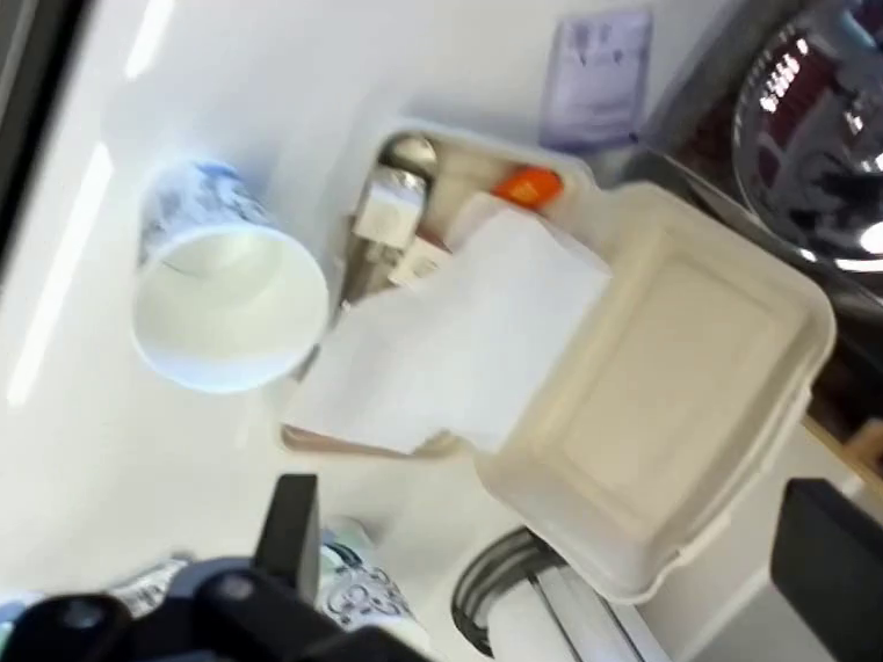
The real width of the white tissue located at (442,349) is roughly 0.118 m.
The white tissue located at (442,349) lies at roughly 0.534 m from the camera.
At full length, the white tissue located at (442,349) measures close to 0.176 m.
